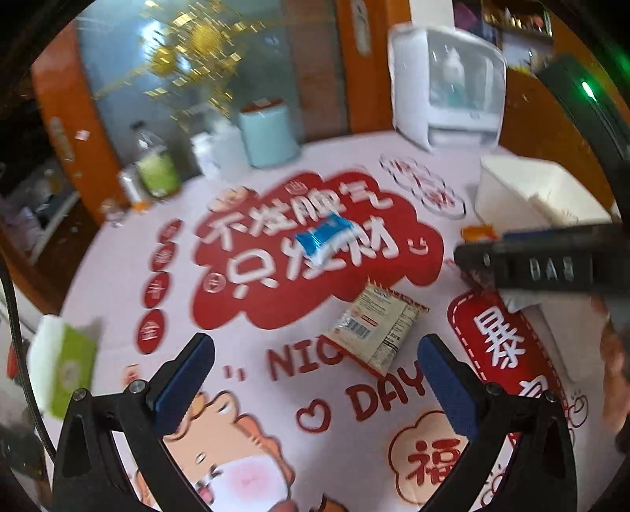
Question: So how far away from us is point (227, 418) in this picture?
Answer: 0.174 m

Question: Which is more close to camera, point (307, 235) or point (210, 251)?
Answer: point (307, 235)

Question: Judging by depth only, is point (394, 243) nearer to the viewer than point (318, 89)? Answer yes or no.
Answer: yes

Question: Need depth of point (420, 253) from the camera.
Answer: 0.267 m

